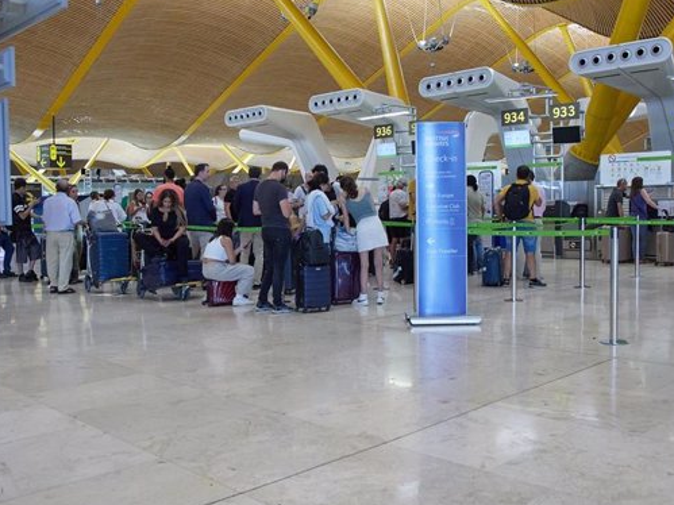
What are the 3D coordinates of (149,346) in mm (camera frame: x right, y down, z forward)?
(-1570, 785, 6307)

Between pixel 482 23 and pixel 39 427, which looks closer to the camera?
pixel 39 427

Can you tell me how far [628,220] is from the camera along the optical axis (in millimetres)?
11309

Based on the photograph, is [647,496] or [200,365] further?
[200,365]

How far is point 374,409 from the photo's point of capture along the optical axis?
419 centimetres

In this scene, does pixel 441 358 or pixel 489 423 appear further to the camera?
pixel 441 358

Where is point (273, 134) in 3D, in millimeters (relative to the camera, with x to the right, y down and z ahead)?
(-1604, -2981, 19099)

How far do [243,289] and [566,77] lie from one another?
43.7 meters

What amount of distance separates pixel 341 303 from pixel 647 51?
698 cm

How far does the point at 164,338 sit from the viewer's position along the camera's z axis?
6703 millimetres

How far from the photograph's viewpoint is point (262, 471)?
10.5ft

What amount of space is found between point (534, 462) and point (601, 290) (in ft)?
24.3

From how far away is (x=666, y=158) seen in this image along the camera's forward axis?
49.4ft

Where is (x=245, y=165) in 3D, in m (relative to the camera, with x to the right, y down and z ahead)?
(-7.73, -7.32, 63.56)

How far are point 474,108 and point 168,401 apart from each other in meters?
12.8

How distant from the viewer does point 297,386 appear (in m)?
4.74

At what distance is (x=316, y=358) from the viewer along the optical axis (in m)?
5.67

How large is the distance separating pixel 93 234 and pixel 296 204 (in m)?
2.84

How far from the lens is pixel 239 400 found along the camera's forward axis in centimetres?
443

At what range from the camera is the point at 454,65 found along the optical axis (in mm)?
41342

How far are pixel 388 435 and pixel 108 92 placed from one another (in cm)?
3754

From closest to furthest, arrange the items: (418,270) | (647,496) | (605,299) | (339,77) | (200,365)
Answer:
(647,496)
(200,365)
(418,270)
(605,299)
(339,77)

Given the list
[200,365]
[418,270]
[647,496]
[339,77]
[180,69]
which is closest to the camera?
[647,496]
